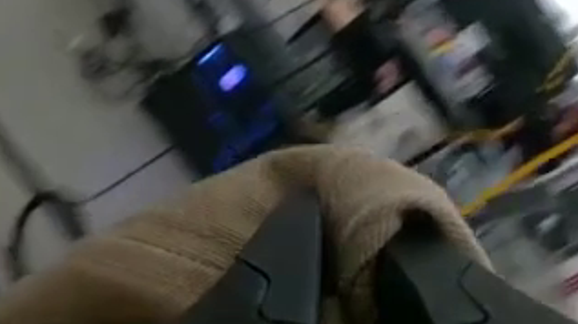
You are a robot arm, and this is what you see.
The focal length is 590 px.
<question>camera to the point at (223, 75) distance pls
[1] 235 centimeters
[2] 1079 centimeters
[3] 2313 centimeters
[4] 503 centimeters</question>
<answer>[1] 235 centimeters</answer>
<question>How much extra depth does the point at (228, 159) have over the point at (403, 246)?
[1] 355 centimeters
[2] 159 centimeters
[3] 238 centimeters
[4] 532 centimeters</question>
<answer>[3] 238 centimeters</answer>
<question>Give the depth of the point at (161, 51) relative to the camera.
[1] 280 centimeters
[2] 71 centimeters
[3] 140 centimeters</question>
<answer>[1] 280 centimeters</answer>
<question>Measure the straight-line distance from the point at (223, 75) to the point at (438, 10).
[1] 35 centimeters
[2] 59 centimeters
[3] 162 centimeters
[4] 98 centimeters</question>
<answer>[4] 98 centimeters</answer>
